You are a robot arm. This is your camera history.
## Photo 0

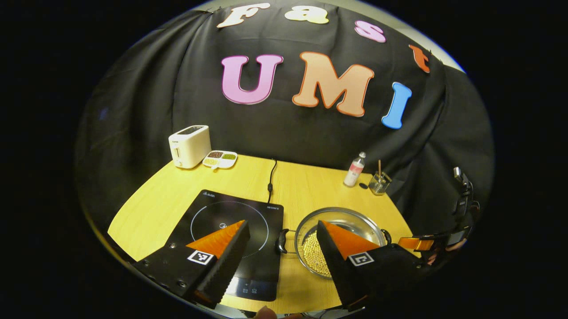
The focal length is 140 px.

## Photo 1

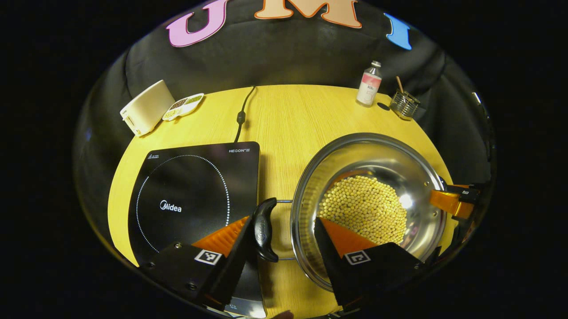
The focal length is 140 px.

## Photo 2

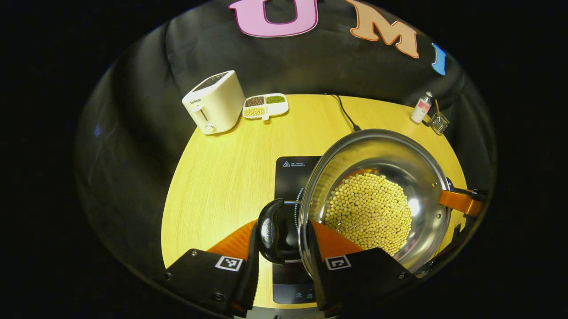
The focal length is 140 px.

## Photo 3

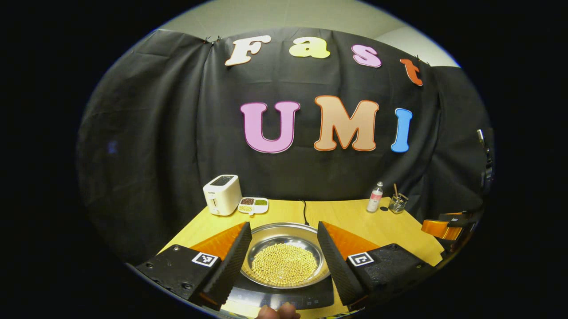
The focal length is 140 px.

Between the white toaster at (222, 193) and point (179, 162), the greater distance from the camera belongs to point (179, 162).
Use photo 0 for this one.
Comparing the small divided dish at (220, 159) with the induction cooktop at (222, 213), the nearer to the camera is the induction cooktop.
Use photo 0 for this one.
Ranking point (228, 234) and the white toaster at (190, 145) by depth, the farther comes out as the white toaster at (190, 145).
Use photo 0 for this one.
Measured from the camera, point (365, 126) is 647 millimeters away.
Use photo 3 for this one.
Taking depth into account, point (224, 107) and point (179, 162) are 432 millimeters apart.
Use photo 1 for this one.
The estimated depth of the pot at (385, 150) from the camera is 174 millimeters.
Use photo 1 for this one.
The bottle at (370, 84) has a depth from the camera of 312 millimeters.
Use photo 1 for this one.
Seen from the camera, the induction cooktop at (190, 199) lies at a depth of 156 millimeters.
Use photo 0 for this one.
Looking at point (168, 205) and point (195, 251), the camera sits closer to point (195, 251).
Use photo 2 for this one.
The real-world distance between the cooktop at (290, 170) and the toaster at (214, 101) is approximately 259 millimeters.
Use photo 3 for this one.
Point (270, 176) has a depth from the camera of 765 millimeters.
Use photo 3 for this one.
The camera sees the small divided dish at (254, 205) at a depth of 684 millimeters.
